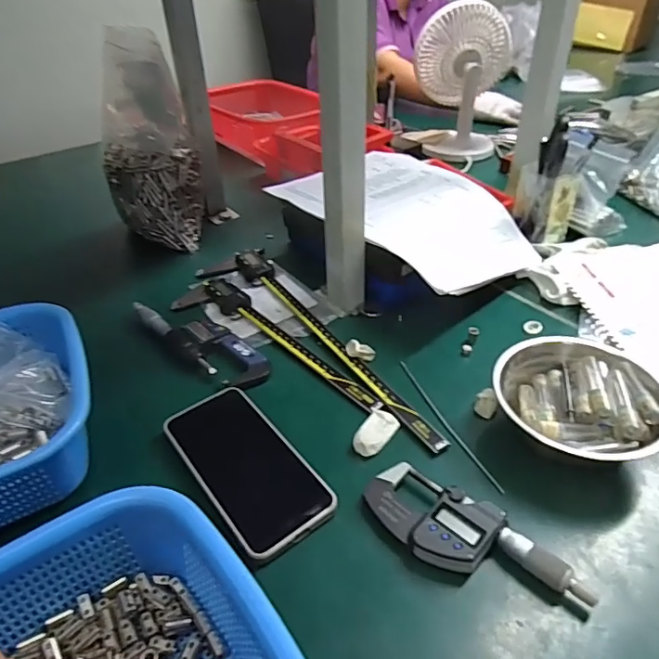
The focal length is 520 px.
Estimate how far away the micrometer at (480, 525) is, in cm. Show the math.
Opposite edges: (365, 488), (597, 599)
Actual size ≈ 17.1 cm
Size in pixels = √((597 - 365)² + (599 - 488)²) = 257 px
Depth = focal length · actual size / size in pixels = 520 · 17.1 / 257 = 34.6 cm
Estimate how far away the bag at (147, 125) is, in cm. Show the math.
Opposite edges: (136, 27), (160, 244)
Actual size ≈ 28.0 cm
Size in pixels = √((160 - 136)² + (244 - 27)²) = 218 px
Depth = focal length · actual size / size in pixels = 520 · 28.0 / 218 = 66.8 cm
